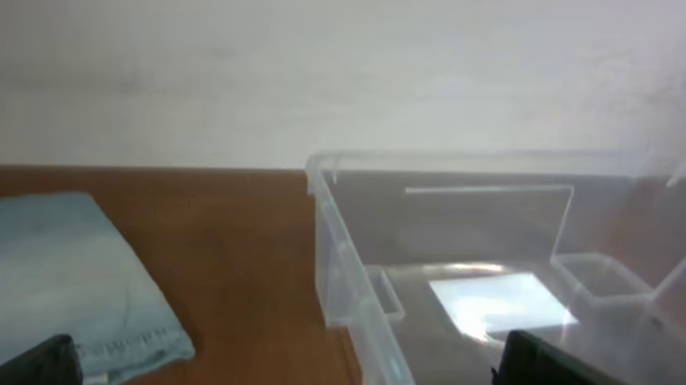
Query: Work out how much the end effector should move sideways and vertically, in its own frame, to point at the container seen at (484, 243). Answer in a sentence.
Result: The gripper should go 8.1 inches right and 6.9 inches down.
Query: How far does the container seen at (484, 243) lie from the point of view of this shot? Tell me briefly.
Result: About 18.5 inches.
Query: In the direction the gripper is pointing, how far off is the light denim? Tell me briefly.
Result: The light denim: 9.1 inches.
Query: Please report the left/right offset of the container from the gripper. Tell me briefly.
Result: 8.1 inches right, approximately.
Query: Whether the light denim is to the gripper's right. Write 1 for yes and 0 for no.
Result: 0
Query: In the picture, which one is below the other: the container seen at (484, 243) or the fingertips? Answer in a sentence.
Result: In the picture, the fingertips are below the container seen at (484, 243).
